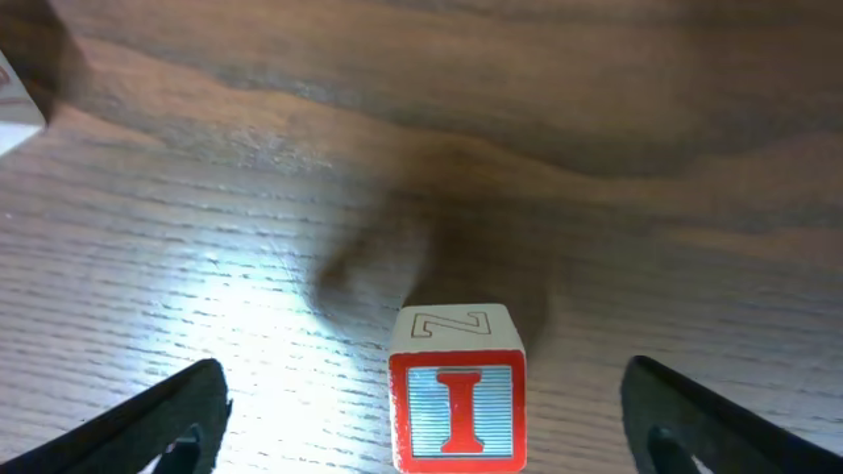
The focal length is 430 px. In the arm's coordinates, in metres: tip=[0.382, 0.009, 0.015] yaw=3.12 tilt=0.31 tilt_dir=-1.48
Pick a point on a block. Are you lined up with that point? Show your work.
Block: pixel (457, 362)
Spot straight below the gripper: (416, 392)
Offset right in the image ≈ 0.009 m
Offset up in the image ≈ 0.008 m
Image right, in the arm's axes = (cos(yaw), sin(yaw)) = (cos(3.12), sin(3.12)) = (-1.000, 0.022)
Image up, in the arm's axes = (-sin(yaw), cos(yaw)) = (-0.022, -1.000)
Move = offset right × image right + offset up × image up = 0.009 × (-1.000, 0.022) + 0.008 × (-0.022, -1.000) = (-0.009, -0.008) m
New position = tip + move = (0.382, 0.009) + (-0.009, -0.008) = (0.373, 0.001) m
Length of the move = √((-0.009)² + (-0.008)²) = 0.012 m
Lined up (within 0.02 m)? 0.012 < 0.02, so yes
